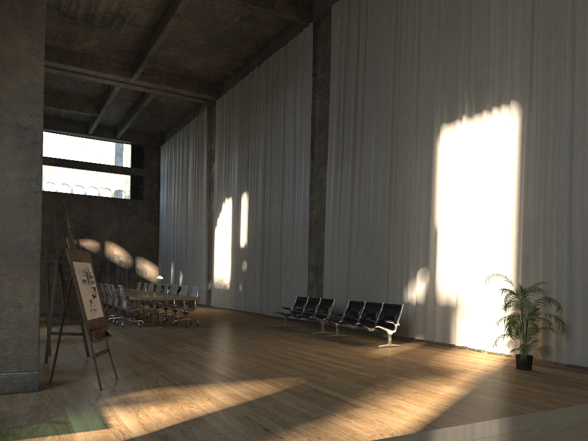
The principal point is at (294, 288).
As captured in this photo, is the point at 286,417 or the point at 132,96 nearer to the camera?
the point at 286,417

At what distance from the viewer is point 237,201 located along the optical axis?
18.9 metres

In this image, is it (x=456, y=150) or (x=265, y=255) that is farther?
(x=265, y=255)

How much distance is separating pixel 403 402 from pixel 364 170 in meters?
8.07

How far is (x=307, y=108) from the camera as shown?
14653 millimetres

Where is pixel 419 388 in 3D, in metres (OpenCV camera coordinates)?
(1.50, 1.19, 6.03)

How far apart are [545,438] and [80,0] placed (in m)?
17.1

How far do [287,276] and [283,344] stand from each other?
590cm

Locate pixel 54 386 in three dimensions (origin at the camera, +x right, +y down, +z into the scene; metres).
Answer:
(-2.69, 1.09, 5.65)

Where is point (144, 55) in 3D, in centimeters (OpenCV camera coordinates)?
(-518, -811, 1755)

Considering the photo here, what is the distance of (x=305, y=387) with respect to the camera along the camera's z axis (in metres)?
5.93

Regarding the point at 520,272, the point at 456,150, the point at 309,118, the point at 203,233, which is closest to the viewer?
the point at 520,272

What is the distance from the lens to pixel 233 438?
3953 mm

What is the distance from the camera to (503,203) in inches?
348

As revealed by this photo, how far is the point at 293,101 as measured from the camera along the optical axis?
1536 cm

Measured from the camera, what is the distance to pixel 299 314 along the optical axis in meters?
12.2

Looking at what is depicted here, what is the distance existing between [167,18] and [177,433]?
48.0 ft

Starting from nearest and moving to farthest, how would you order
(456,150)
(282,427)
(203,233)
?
(282,427), (456,150), (203,233)

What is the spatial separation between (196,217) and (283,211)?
8373 mm

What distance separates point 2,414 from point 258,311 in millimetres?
12734

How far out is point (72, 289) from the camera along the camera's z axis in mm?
7445

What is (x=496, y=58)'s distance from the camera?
898 cm

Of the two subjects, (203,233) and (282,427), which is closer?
(282,427)
